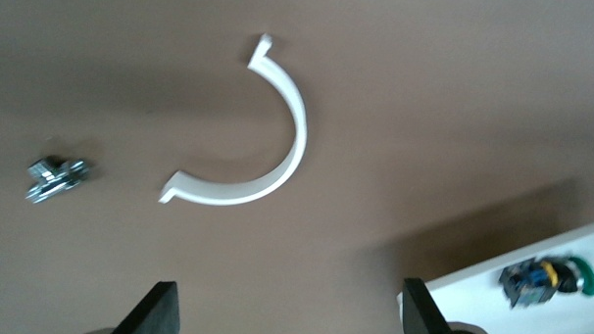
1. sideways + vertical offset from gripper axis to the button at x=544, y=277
26.4 cm to the right; 10.9 cm down
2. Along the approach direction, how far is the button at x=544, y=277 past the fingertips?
around 24.8 cm
